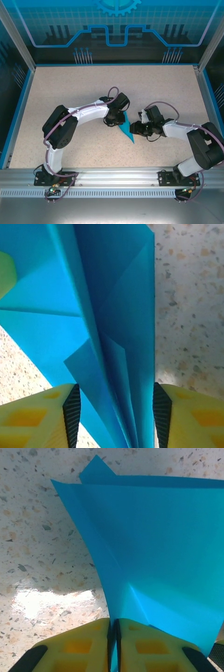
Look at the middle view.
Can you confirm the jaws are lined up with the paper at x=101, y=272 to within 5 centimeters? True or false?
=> true
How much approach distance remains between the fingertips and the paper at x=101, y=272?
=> 4 centimeters
